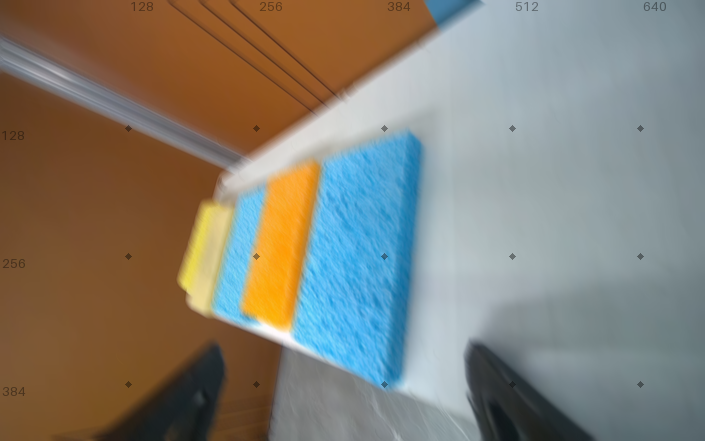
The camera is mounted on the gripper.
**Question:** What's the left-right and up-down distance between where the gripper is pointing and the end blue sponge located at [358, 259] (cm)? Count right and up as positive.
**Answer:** [1.0, 0.4]

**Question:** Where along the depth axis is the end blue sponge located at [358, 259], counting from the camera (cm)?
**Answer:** 13.7

